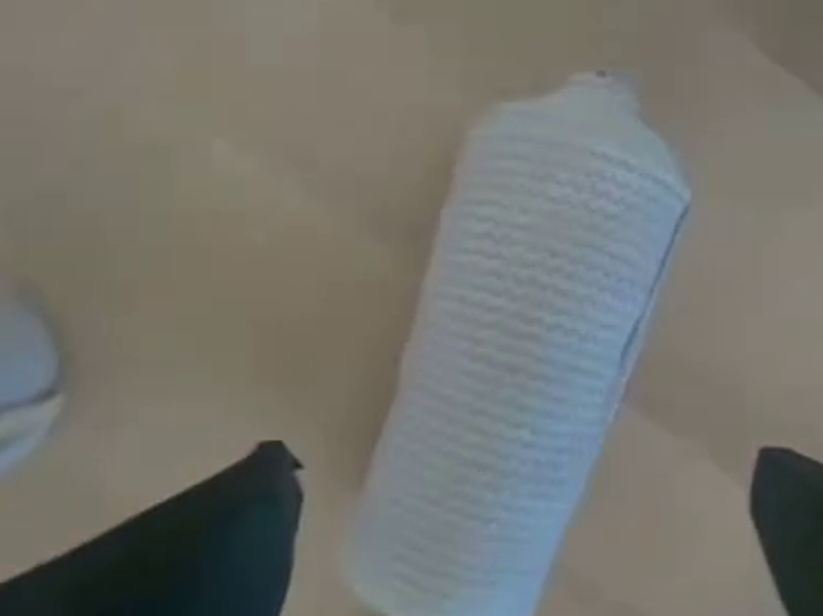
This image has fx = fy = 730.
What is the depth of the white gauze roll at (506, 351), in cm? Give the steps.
Actual size ≈ 4.7 cm
Endpoints: (417, 322), (622, 390)
Size in the image = sqrt((622 - 417)^2 + (390 - 322)^2) = 216 px
Distance from the camera = focal length * actual size / size in the image = 730 * 4.7 / 216 = 15.9 cm
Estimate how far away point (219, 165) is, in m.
0.171
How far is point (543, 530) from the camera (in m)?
0.155
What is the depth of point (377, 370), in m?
0.183
